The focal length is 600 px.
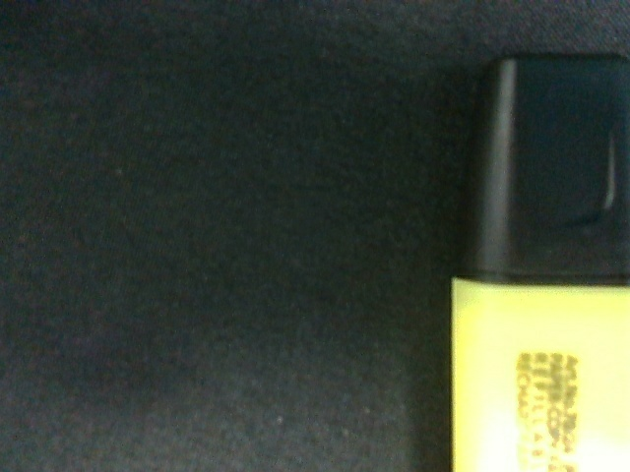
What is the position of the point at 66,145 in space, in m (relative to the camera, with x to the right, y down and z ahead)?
(-0.041, -0.015, 0.098)

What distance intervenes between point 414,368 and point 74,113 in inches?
2.71

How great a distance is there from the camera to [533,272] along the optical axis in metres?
0.081

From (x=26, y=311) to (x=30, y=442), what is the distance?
0.021 m

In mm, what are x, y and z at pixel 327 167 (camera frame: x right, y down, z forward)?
(2, -11, 97)

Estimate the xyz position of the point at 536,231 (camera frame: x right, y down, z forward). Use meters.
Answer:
(0.030, -0.001, 0.081)

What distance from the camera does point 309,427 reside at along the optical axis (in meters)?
0.097

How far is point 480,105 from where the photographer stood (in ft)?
0.284

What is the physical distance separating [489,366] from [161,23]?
0.073 metres

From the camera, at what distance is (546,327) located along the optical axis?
0.080 m

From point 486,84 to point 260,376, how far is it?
0.186 feet

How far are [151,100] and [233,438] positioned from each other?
56 mm

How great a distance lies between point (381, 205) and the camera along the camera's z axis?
0.097 m

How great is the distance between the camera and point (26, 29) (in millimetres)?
98

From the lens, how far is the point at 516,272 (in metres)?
0.081

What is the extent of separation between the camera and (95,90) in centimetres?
9.8

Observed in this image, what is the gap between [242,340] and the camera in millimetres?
97

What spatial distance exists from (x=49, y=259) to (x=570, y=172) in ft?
0.263
